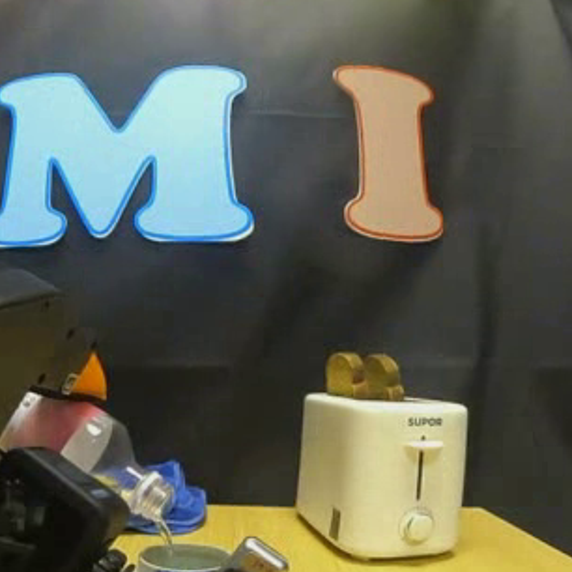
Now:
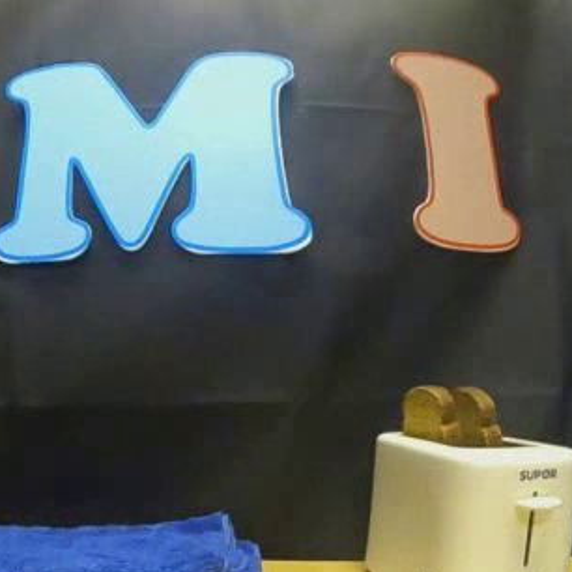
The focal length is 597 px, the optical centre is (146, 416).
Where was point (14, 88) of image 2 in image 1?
[2, 94]
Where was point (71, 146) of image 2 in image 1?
[51, 147]
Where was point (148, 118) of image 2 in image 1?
[118, 124]
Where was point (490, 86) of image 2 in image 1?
[425, 95]
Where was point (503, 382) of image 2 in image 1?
[420, 354]
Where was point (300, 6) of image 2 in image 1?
[259, 22]
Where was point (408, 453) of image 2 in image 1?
[324, 407]
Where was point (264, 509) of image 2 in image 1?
[209, 458]
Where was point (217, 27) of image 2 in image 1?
[184, 41]
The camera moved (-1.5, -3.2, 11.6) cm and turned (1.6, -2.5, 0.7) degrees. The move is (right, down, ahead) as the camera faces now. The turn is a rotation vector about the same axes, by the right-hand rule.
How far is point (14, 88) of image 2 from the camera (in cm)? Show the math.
Same point in image 1: (2, 94)
Lens distortion: too large to triangulate
Estimated depth ≈ 64.4 cm
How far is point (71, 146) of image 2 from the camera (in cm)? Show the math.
Same point in image 1: (51, 147)
Lens distortion: too large to triangulate
Estimated depth ≈ 63.3 cm
